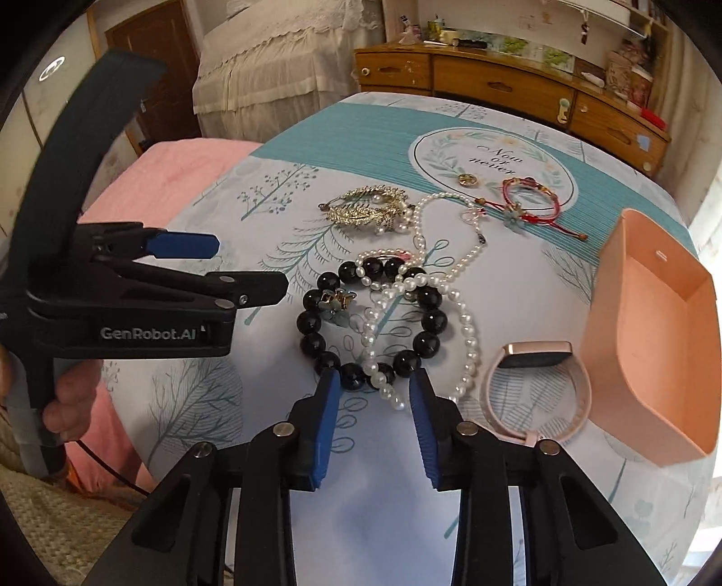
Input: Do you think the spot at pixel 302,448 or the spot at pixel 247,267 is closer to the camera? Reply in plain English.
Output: In this photo, of the spot at pixel 302,448 and the spot at pixel 247,267, the one closer to the camera is the spot at pixel 302,448.
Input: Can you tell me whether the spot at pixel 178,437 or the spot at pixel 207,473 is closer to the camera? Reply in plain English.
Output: Between the spot at pixel 178,437 and the spot at pixel 207,473, the one more in the foreground is the spot at pixel 207,473.
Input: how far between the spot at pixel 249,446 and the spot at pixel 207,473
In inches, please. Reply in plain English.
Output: The Euclidean distance from the spot at pixel 249,446 to the spot at pixel 207,473 measures 0.6 in.
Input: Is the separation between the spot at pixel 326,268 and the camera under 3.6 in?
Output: no
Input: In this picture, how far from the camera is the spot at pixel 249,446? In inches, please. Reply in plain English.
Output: The spot at pixel 249,446 is at a depth of 2.6 in.
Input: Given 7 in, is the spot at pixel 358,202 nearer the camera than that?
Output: no
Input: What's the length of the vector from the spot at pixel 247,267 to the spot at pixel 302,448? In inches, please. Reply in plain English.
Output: The vector from the spot at pixel 247,267 to the spot at pixel 302,448 has a length of 6.8 in.
